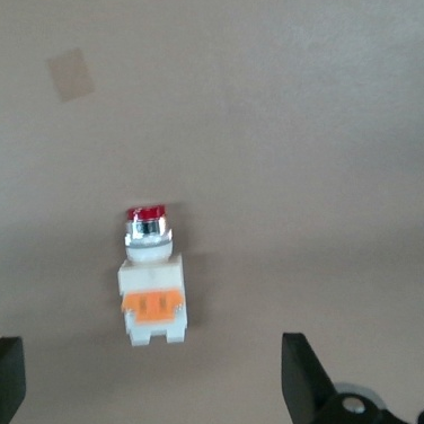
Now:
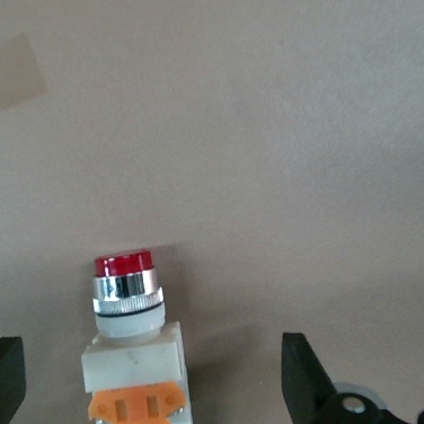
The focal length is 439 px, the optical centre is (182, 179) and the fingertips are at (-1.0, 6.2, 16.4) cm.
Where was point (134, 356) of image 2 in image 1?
[151, 273]
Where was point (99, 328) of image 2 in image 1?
[128, 255]
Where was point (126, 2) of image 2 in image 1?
[154, 30]
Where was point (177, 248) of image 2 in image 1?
[182, 205]
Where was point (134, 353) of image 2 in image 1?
[152, 271]
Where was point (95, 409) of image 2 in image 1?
[125, 304]
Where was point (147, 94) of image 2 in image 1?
[166, 97]
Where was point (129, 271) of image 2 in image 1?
[149, 219]
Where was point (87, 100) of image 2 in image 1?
[123, 99]
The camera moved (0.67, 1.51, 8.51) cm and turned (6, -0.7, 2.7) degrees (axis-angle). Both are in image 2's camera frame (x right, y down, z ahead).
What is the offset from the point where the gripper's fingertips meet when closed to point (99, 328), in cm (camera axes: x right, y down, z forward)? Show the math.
In image 1: (128, 255)
Lens distortion: small
Without the rotation = (128, 255) rotated by (-6, 0.7, -2.7) degrees = (137, 306)
Shift in x = 137 - 99 = 38 px
Pixels from centre = 137 - 182 = -45 px
Depth = (focal length * move right - pixels from centre * move ahead) / shift = (439 * 0.67 - (-45) * 8.51) / 38 = (294.13 - (-382.95)) / 38 = 677.08 / 38 = 17.8 cm
Right of the camera = (x - centre x) * depth / focal length = (99 - 182) * 17.8 / 439 = -3.4 cm
Down from the camera = (y - centre y) * depth / focal length = (328 - 179) * 17.8 / 439 = 6.0 cm
Offset = (right, down, depth) - fingertips = (-3.4, 6.0, 17.8) - (-1.0, 6.2, 16.4) = (-2.4, -0.2, 1.4) cm
Between the fingers? maybe
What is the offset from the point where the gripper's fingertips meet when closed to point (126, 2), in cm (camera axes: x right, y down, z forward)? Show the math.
In image 1: (154, 30)
Lens distortion: small
Without the rotation = (154, 30) rotated by (-6, 0.7, -2.7) degrees = (154, 81)
Shift in y = 81 - 2 = 79 px
Pixels from centre = 81 - 179 = -98 px
Depth = (focal length * move down - pixels from centre * move ahead) / shift = (439 * 1.51 - (-98) * 8.51) / 79 = (662.89 - (-833.98)) / 79 = 1496.87 / 79 = 18.9 cm
Right of the camera = (x - centre x) * depth / focal length = (126 - 182) * 18.9 / 439 = -2.4 cm
Down from the camera = (y - centre y) * depth / focal length = (2 - 179) * 18.9 / 439 = -7.6 cm
Offset = (right, down, depth) - fingertips = (-2.4, -7.6, 18.9) - (-1.0, 6.2, 16.4) = (-1.4, -13.8, 2.5) cm
Between the fingers? no
